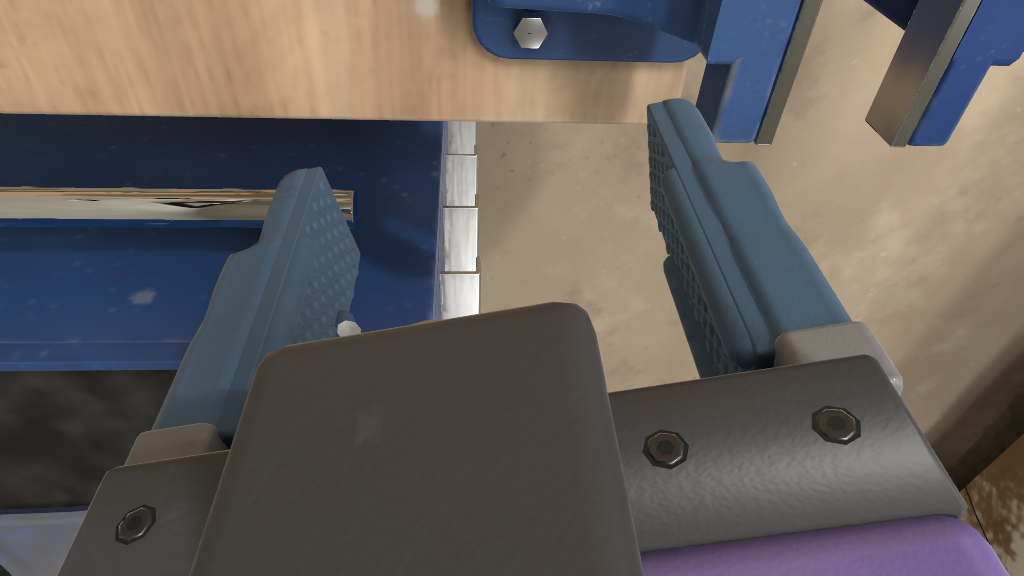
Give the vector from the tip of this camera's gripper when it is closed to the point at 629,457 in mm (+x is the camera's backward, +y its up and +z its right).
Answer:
(88, -43, 17)

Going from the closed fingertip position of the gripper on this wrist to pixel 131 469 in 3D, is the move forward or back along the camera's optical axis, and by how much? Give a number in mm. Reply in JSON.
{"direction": "back", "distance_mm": 76}

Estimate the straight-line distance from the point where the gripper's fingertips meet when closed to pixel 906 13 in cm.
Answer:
21.7

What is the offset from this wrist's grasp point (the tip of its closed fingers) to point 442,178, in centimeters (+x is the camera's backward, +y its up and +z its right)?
(-42.9, 7.5, -5.9)

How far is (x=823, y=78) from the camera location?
131.7cm

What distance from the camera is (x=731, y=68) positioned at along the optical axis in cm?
23.7

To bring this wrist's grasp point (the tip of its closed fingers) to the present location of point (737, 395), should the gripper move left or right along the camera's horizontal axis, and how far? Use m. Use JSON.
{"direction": "right", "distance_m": 0.030}

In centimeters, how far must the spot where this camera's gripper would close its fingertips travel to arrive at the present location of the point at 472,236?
46.0

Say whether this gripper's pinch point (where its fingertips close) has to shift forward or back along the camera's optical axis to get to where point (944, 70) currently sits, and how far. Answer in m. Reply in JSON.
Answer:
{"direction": "forward", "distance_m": 0.085}

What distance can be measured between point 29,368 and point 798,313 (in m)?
0.434

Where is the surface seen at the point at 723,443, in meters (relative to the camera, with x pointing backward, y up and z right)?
(-0.068, -0.016, 0.022)

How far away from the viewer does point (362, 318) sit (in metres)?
0.411

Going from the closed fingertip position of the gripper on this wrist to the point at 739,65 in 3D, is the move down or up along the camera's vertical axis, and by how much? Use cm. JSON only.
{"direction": "up", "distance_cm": 5.7}

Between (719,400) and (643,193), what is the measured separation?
4.796 feet

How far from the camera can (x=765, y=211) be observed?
0.108 meters

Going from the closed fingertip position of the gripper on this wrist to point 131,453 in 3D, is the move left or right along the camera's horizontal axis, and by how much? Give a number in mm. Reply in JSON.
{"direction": "left", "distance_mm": 51}

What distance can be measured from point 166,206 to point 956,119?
1.364 ft

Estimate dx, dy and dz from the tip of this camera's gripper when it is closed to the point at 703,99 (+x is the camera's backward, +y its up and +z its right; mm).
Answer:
(-107, 53, 84)

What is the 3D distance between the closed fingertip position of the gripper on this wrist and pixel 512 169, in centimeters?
129.1

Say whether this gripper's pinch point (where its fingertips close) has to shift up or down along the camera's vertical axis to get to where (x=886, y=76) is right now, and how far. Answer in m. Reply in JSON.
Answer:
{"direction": "up", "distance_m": 0.062}
